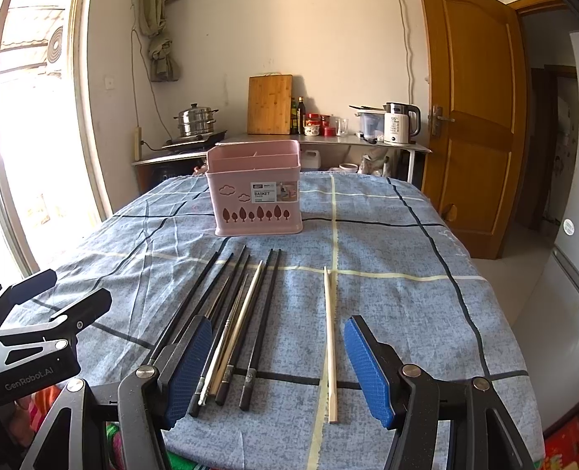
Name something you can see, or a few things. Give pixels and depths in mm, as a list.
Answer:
- dark chopsticks [228,321]: 248 mm
- checked tablecloth [403,310]: 256 mm
- pink utensil basket [256,192]: 391 mm

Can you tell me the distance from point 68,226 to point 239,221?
10.518ft

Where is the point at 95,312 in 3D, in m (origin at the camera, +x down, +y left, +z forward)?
(0.049, 0.129, 0.130)

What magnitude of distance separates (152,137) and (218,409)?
6.350 ft

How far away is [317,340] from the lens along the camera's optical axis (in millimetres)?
227

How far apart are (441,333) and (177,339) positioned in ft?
0.89

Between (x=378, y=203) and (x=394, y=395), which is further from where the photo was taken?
(x=378, y=203)

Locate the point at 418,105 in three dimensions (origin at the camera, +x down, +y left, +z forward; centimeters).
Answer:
(-92.2, -91.0, 147.3)

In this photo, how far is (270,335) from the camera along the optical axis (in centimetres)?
23.6

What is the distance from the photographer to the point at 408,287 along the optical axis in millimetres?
286

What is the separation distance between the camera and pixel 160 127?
5.483 feet

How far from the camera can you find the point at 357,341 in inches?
3.82

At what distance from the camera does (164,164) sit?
159.7 centimetres

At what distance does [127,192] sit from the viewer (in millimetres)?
1463

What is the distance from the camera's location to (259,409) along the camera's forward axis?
16.4cm

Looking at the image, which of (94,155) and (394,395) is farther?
(94,155)

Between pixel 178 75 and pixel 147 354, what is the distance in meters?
2.09

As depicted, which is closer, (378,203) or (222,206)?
(222,206)
